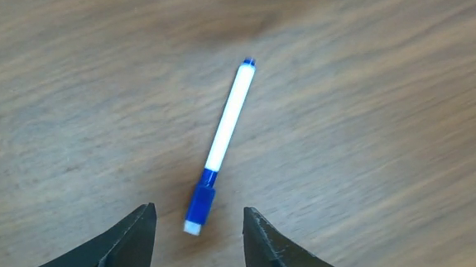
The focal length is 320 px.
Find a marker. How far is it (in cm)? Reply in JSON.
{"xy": [204, 191], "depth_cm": 19.2}
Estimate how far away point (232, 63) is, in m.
0.203
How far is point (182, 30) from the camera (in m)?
0.199
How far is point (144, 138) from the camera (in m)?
0.200
